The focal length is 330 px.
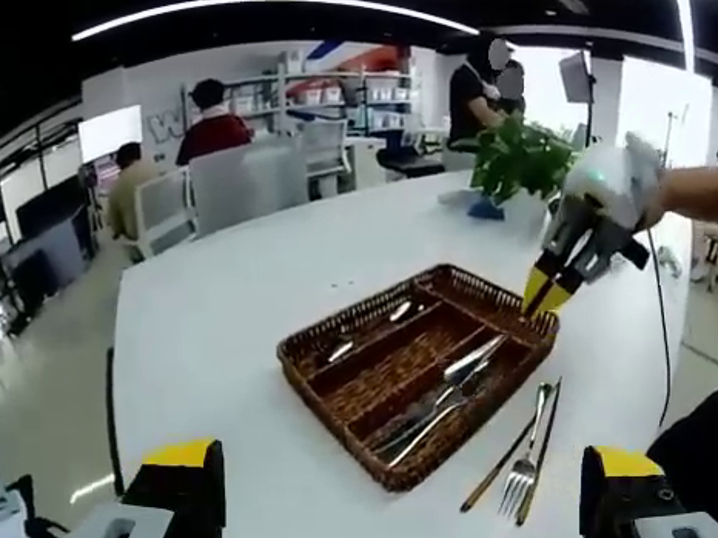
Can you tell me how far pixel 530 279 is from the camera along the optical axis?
290 mm

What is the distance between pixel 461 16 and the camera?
3721 mm

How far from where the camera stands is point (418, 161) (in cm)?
208.0

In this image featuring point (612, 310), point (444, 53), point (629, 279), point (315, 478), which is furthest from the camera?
point (444, 53)

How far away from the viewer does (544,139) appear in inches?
27.91

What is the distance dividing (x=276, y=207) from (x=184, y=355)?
846 millimetres

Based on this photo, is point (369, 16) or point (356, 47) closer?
point (369, 16)

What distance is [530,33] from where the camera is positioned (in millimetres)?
3671

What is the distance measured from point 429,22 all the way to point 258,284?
5683 millimetres

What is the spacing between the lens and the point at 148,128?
3.517 m

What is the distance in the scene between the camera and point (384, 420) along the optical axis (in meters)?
0.350

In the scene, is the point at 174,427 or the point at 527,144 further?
the point at 527,144

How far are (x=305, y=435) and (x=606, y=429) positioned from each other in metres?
0.386

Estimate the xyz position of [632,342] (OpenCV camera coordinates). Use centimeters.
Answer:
(47.1, 12.4, 40.6)

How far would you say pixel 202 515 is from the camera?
65 millimetres

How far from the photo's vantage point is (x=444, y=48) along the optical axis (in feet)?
16.300

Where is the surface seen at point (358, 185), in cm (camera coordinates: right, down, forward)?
(-2.0, -80.6, 309.1)

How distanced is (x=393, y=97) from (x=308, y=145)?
3028 mm

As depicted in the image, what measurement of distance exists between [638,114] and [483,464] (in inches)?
216.63

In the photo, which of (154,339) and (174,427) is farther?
(154,339)

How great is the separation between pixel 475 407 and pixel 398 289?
26.5 centimetres

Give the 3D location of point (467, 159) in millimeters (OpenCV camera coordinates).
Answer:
(584, -615, 1658)

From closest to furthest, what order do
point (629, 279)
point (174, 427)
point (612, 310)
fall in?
point (174, 427), point (612, 310), point (629, 279)
